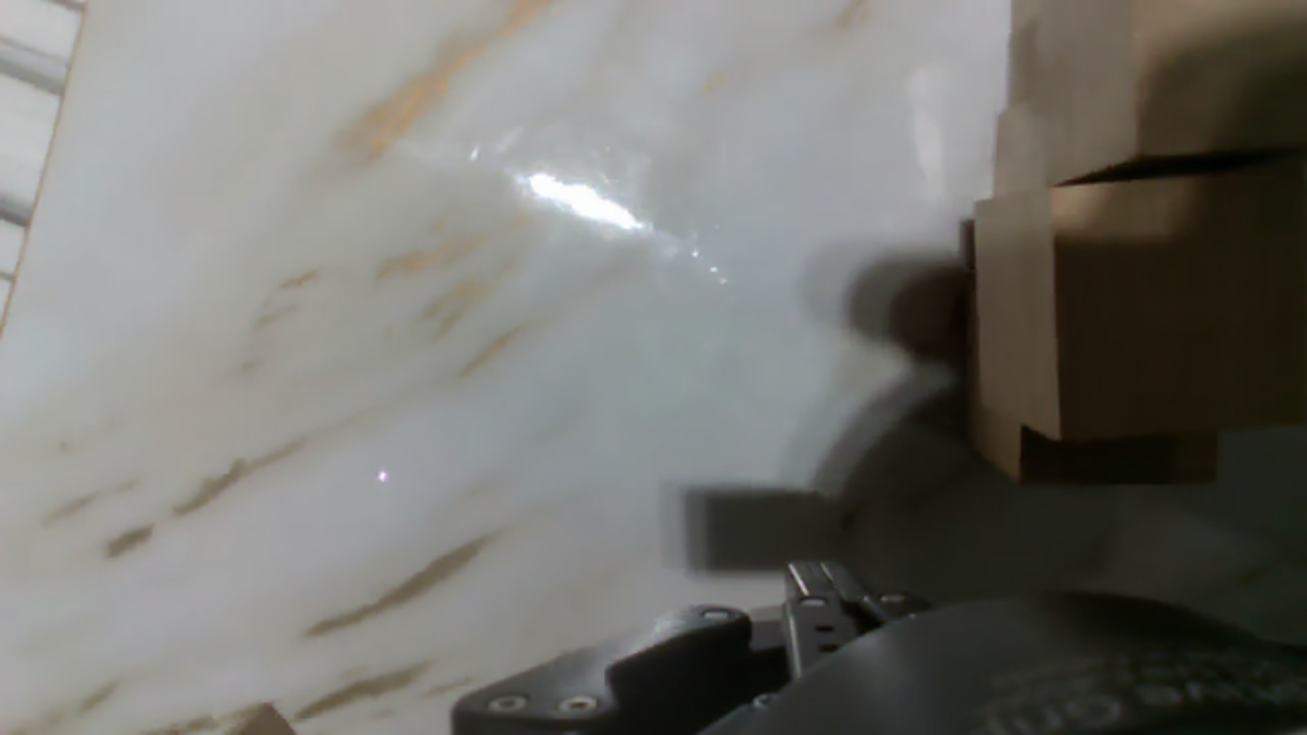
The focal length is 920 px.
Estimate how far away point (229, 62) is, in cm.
28.1
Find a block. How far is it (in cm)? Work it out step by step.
Position in the image: (1140, 274)
Endpoints: (1134, 181), (1154, 436)
Size in the image = sqrt((1154 - 1134)**2 + (436 - 181)**2) = 256 px
Real size ~ 5.0 cm
Depth = focal length * real size / size in the image = 920 * 5.0 / 256 = 18.0 cm
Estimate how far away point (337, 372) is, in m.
0.294
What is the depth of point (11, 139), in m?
0.291
